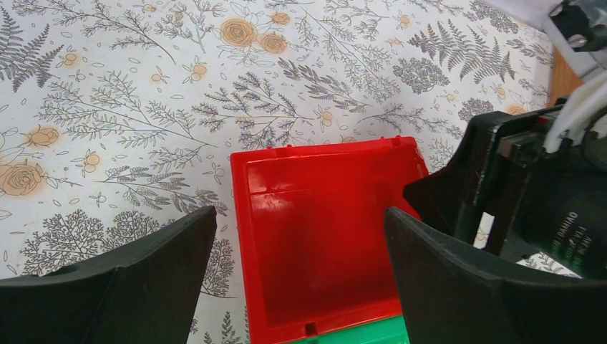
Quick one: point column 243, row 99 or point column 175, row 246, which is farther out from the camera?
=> point column 243, row 99
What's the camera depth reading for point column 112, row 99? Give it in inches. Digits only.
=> 11.1
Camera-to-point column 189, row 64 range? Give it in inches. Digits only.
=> 12.3
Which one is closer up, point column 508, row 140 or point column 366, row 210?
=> point column 508, row 140
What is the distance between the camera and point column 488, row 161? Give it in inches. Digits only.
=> 6.4
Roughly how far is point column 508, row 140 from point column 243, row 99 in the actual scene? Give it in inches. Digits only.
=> 9.3
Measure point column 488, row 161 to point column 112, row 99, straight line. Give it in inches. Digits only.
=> 12.1
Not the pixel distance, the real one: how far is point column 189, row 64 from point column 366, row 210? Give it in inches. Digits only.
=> 9.1
